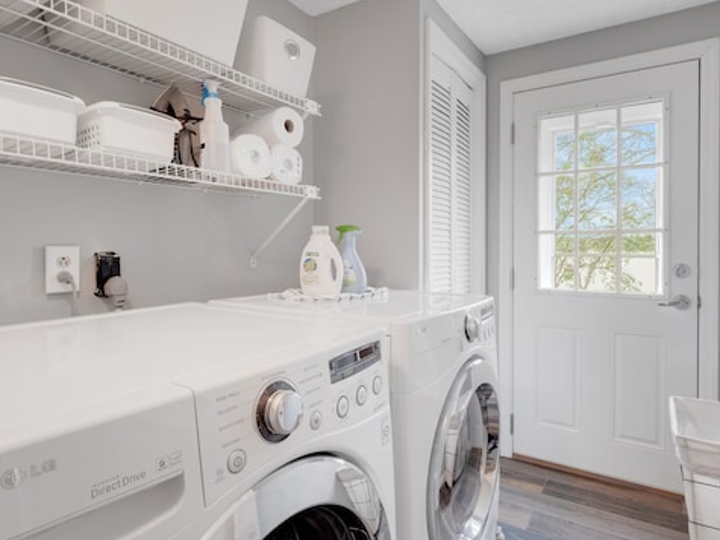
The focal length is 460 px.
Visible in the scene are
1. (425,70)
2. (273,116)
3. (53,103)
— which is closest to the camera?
(53,103)

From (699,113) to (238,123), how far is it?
207 centimetres

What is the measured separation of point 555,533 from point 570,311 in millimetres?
1037

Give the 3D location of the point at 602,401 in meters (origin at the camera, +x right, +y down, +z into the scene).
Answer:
(1.23, 0.66, 2.38)

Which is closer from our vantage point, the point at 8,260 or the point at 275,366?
the point at 275,366

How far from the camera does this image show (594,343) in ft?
7.84

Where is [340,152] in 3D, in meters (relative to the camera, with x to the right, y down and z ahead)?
(-0.09, -0.53, 2.07)

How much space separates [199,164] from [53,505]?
3.54 ft

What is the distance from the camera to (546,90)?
2.47 meters

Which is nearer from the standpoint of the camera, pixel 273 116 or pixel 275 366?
pixel 275 366

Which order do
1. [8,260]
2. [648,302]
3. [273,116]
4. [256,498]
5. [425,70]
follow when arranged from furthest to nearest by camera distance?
[648,302] > [425,70] > [273,116] > [8,260] > [256,498]

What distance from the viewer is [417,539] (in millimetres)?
1122

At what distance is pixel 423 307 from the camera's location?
4.53 ft

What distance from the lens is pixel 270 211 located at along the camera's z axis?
1.91 metres

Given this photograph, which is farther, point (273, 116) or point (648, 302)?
point (648, 302)

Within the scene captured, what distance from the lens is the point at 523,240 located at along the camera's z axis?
2568 mm

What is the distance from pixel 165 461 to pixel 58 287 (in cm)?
92

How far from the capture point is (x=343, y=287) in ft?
5.43

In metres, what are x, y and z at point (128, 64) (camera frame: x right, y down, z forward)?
(-0.68, -0.60, 1.34)

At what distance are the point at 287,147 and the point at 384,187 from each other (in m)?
0.54

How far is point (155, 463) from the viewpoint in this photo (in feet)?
1.80

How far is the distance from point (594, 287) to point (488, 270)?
0.56m

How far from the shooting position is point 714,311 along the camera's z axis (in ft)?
6.96
